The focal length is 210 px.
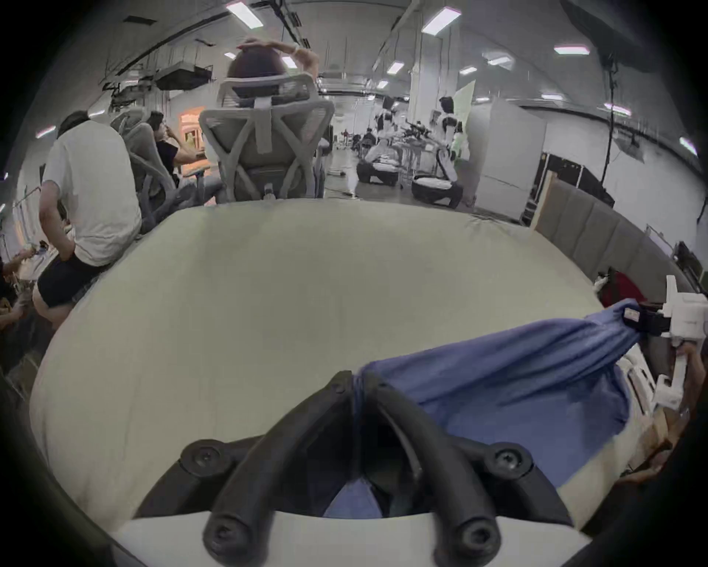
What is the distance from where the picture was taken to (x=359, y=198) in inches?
100.95

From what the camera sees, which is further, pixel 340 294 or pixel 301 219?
pixel 301 219

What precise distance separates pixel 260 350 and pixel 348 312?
0.16 m

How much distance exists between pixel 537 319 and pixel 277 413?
1.803 feet

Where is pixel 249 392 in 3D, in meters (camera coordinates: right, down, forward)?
(-0.136, 0.141, 0.228)

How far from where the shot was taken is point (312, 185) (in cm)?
101.8

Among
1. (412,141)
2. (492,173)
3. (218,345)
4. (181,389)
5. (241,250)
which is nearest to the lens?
(181,389)

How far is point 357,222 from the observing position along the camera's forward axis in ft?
2.22

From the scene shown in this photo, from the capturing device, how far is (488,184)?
2396 millimetres

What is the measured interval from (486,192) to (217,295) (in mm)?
3331

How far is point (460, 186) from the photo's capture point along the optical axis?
7.983 ft

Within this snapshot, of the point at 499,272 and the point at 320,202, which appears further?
the point at 320,202

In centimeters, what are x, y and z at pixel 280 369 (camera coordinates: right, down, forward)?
(-10.2, 11.7, 26.3)

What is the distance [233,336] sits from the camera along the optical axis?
294mm

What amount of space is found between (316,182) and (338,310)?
1.09 meters

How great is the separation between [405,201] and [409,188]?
2.467 feet

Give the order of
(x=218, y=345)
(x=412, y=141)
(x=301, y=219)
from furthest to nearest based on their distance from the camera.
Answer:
(x=412, y=141)
(x=301, y=219)
(x=218, y=345)

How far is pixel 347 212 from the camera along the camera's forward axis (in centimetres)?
74.6

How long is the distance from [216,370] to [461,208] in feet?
10.89

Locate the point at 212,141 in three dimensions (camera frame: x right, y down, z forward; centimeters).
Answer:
(-56.5, -56.6, 58.0)

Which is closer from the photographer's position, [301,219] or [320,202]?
[301,219]

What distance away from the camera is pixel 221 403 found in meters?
0.21

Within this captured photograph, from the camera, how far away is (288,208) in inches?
29.51
